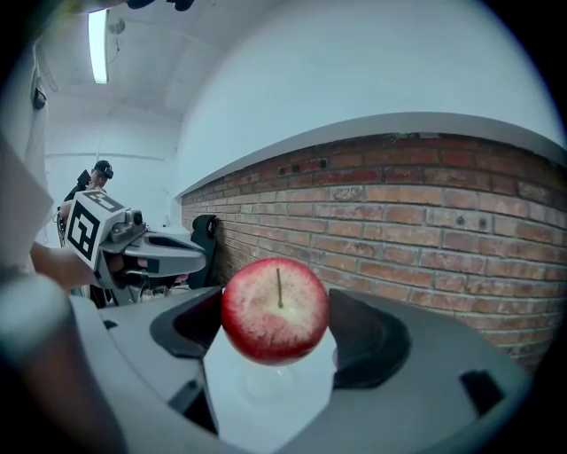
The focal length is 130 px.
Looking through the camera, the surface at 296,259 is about 22in away.
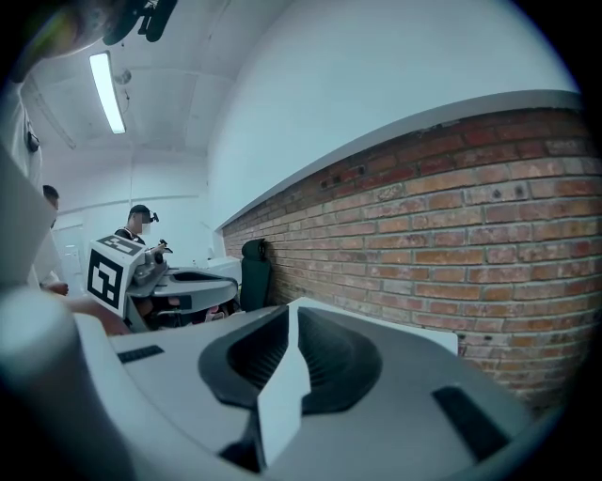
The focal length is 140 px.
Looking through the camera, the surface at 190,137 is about 69in away.
